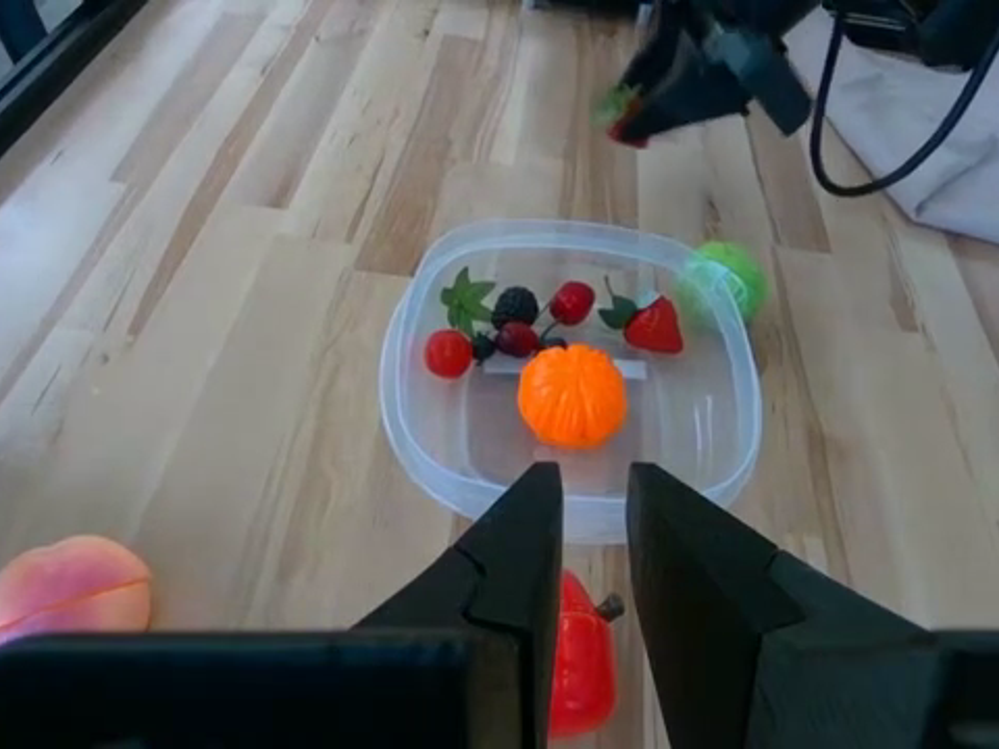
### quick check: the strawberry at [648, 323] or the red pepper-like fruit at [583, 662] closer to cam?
the red pepper-like fruit

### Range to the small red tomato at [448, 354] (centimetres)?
about 34.3 centimetres

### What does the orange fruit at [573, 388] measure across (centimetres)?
about 5.0 centimetres

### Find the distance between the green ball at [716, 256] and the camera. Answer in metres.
about 0.378 metres

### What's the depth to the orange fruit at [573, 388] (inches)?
about 12.3 inches

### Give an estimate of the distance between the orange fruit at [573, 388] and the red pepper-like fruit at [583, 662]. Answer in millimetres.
about 121 millimetres

